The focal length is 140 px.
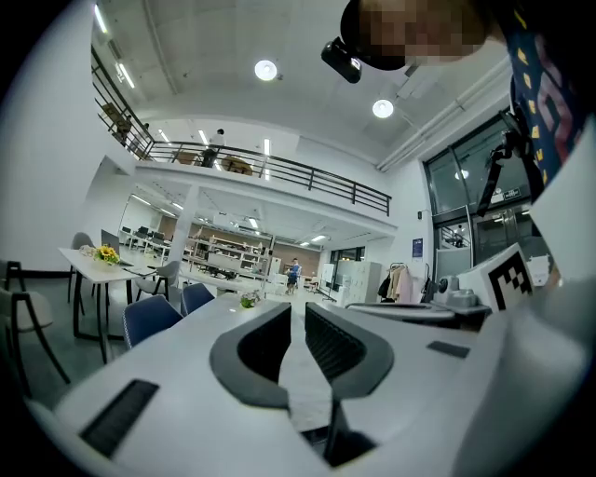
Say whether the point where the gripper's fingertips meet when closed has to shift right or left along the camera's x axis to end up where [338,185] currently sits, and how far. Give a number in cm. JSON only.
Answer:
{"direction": "right", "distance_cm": 114.8}

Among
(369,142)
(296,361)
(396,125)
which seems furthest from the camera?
(369,142)

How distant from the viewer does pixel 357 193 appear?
12.756 ft

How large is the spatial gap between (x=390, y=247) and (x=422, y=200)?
5.240 ft

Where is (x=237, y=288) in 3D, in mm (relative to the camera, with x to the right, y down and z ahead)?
(-1338, 1162, 2924)

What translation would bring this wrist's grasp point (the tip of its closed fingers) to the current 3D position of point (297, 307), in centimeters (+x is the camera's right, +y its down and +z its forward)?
(-0.8, 227.7, 420.4)

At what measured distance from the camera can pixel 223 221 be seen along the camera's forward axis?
9.401 feet

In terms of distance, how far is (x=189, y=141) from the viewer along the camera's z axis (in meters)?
4.80

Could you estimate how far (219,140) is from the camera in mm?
3249

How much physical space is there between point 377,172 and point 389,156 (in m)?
0.70

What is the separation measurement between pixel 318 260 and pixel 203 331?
6.76 m

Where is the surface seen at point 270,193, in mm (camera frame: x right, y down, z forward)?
(-610, -983, 3074)

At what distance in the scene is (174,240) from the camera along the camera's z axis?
250.0cm

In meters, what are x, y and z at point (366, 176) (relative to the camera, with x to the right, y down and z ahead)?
(2.247, -1.968, 4.128)

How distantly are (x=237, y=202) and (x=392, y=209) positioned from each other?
16.167 feet

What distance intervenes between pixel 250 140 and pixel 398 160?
5.44 m

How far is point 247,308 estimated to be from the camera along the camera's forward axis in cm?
76.9

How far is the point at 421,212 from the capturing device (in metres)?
2.89

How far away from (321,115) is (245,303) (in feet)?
17.64

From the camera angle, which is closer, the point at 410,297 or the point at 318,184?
the point at 410,297

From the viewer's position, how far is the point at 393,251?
3.63 metres

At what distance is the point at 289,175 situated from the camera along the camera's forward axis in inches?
138.35

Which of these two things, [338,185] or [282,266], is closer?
[338,185]

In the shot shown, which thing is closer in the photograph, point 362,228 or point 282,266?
point 362,228

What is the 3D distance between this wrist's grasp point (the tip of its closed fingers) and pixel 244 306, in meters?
0.83

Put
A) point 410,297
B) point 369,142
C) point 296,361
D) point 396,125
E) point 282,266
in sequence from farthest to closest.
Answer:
point 282,266 > point 369,142 > point 396,125 > point 410,297 > point 296,361

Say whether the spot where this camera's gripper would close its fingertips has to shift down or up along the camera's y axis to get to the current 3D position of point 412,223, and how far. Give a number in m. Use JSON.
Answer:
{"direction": "up", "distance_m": 0.419}
